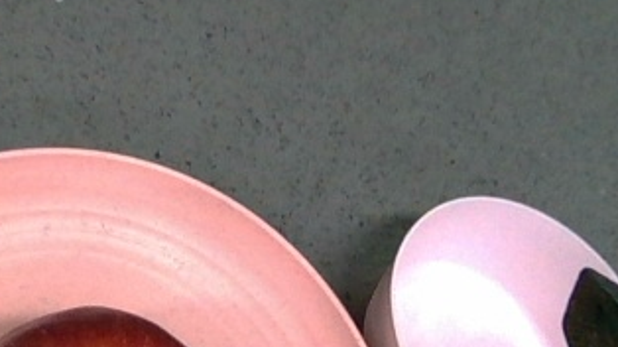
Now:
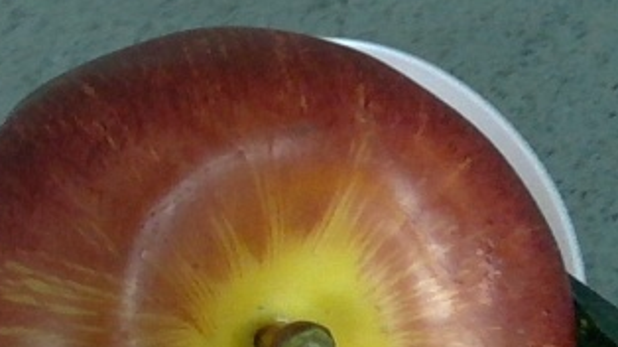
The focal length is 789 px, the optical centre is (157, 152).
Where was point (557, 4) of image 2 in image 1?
out of view
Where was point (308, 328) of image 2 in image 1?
moved
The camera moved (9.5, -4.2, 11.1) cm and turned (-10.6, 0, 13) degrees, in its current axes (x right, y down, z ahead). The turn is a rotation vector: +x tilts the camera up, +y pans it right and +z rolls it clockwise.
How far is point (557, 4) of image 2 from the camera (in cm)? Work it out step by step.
Same point in image 1: out of view, so can't triangulate
Depth ≈ 29.7 cm
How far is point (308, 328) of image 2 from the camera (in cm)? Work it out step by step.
Same point in image 1: it moved, so can't triangulate
Depth ≈ 7.4 cm
